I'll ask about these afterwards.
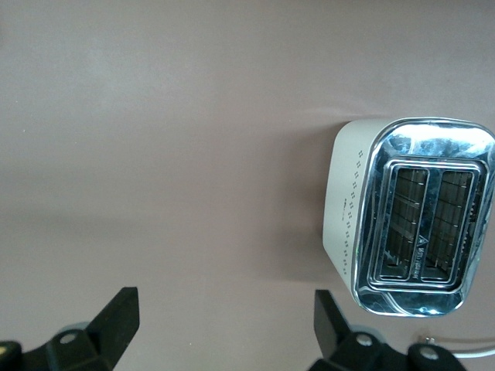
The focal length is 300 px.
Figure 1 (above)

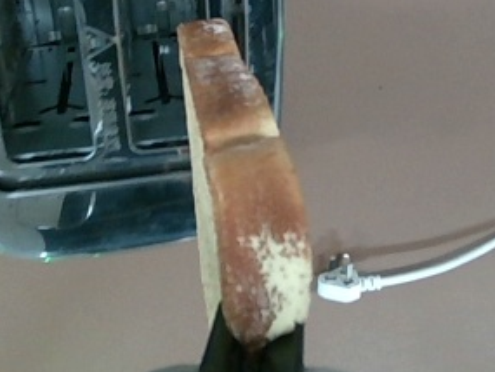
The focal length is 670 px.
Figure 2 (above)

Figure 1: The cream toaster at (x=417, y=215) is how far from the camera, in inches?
13.8 inches
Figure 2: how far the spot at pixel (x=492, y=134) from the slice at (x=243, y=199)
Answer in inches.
18.3 inches
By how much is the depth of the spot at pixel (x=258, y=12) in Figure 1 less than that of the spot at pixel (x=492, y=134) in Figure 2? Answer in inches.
3.4 inches
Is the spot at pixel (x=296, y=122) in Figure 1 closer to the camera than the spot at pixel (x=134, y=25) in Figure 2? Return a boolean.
false
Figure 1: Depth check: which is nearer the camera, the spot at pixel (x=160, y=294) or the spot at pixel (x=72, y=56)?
the spot at pixel (x=72, y=56)
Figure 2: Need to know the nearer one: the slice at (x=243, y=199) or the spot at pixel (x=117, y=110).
the slice at (x=243, y=199)
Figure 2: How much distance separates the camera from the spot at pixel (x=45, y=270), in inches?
21.3 inches
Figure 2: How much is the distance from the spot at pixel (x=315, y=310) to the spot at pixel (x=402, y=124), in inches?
7.5 inches
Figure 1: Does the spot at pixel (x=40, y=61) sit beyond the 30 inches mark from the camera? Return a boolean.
false
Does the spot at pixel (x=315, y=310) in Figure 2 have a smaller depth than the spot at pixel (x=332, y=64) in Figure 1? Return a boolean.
false
